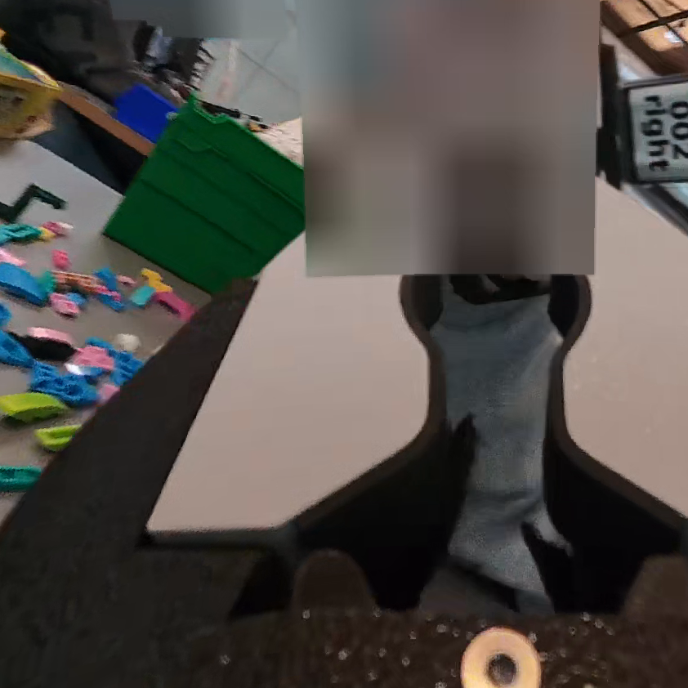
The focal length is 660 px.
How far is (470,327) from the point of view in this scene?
32.1 cm

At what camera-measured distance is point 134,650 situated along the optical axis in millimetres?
65

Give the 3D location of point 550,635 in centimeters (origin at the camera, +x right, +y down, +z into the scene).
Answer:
(1.7, 2.2, 5.5)

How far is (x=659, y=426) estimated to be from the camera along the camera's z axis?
0.070 m

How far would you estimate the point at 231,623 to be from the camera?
0.201 ft

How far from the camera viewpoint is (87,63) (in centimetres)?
183.0

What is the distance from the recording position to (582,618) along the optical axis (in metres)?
0.055

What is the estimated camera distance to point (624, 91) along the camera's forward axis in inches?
9.56

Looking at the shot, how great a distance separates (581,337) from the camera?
0.081m

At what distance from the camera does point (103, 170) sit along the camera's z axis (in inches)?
73.37
